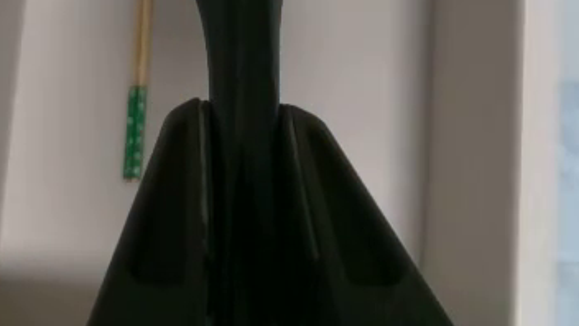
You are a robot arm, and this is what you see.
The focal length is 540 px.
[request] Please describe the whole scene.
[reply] A dark gripper reaches up through the middle of the view over a plain, pale surface. To its left is a thin, light-brown stick with a patterned green end. A bright, pale bluish area shows along the right edge.
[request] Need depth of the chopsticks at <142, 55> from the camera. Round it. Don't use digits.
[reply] forty-two centimetres
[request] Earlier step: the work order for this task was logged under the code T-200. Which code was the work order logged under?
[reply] T-200
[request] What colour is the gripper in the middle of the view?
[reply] The gripper is black or very dark.
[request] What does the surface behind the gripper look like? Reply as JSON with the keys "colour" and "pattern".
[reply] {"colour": "pale grey or off-white", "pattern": "plain"}
